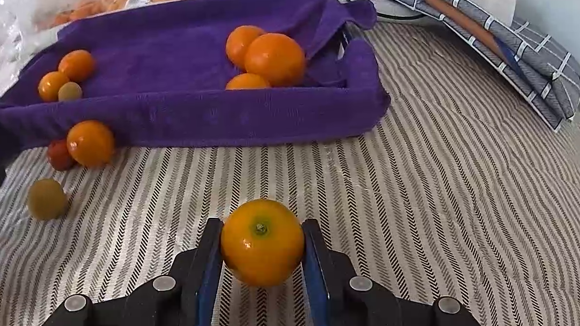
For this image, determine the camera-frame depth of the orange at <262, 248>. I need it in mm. 97 millimetres
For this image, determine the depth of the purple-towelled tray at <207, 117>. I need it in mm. 176 millimetres
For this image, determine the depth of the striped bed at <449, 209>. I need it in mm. 143 millimetres
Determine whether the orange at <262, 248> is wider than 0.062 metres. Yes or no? no
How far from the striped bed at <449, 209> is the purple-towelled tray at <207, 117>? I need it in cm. 15.3 centimetres
